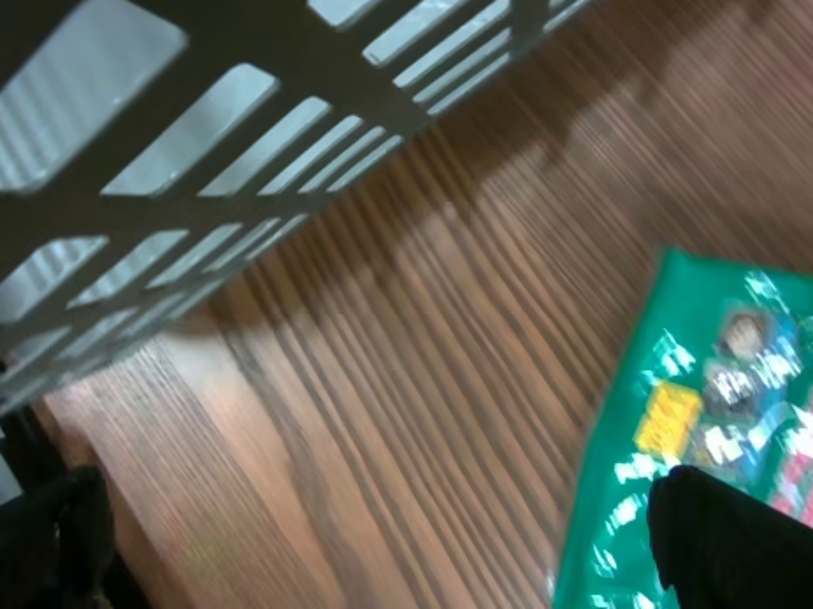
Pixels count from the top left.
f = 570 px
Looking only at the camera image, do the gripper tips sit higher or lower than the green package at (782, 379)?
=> The gripper tips are lower in the camera image.
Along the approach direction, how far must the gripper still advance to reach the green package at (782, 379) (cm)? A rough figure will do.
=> Moving straight along its axis, the tool tip reaches the level of the green package at (782, 379) after 6 cm.
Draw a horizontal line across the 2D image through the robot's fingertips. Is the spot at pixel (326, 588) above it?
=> No.
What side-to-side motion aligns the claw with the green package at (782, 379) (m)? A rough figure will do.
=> In the left-right direction, the green package at (782, 379) is displaced from the claw by 0.11 m right.
